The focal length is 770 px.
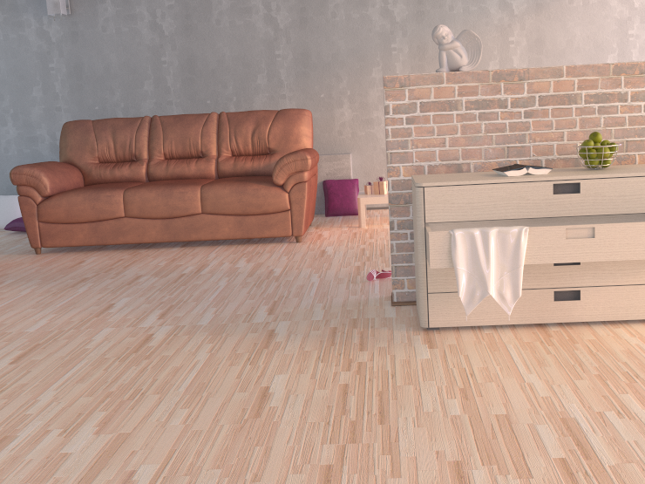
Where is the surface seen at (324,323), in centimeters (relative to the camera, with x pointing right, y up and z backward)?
(1, -36, -337)

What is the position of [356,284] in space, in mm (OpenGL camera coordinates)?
(179, -227, -4107)

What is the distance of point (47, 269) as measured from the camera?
16.7 feet

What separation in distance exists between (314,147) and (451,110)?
3.78m

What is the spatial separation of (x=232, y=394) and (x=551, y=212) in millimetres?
1433

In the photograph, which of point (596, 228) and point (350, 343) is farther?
point (350, 343)

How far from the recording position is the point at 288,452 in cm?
211

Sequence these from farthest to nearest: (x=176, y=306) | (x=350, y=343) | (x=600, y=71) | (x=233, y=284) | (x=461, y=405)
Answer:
1. (x=233, y=284)
2. (x=176, y=306)
3. (x=600, y=71)
4. (x=350, y=343)
5. (x=461, y=405)

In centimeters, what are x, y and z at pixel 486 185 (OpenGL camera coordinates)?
(65, 22, -304)

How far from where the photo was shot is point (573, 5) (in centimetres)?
678

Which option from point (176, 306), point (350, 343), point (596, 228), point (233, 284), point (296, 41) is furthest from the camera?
point (296, 41)

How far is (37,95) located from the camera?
7271 millimetres

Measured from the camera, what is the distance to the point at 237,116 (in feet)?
20.5

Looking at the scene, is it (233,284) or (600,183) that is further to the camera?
(233,284)

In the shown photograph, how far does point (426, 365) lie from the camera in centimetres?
274

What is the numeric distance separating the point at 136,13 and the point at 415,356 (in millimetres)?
5309

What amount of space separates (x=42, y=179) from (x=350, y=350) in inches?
137

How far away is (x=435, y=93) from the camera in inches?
135

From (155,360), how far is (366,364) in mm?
830

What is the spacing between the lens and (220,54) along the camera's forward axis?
23.2ft

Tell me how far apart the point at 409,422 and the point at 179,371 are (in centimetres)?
99

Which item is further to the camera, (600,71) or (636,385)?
(600,71)

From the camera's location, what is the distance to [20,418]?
2490mm
